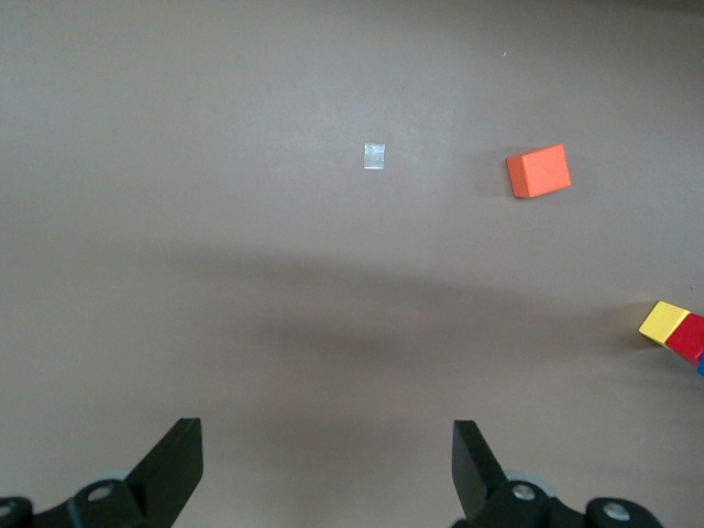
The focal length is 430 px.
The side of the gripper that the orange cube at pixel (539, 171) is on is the right.
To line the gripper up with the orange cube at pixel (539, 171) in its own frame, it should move 220 millimetres to the right and 145 millimetres up.
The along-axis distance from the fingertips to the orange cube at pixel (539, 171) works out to 335 millimetres.
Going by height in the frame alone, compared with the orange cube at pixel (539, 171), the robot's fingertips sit lower.
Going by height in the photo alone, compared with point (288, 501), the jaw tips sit higher.
